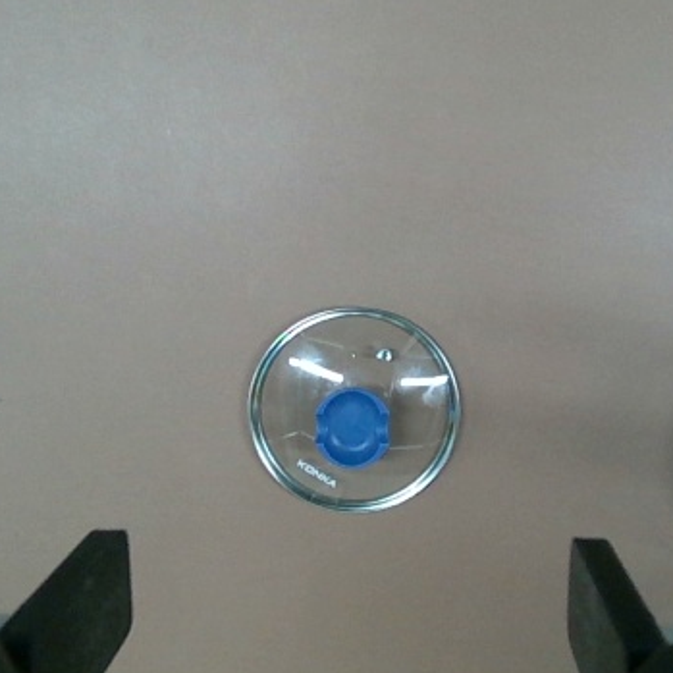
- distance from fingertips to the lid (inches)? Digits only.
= 15.8
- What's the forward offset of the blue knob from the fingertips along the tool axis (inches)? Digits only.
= 15.6
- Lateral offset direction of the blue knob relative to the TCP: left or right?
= left
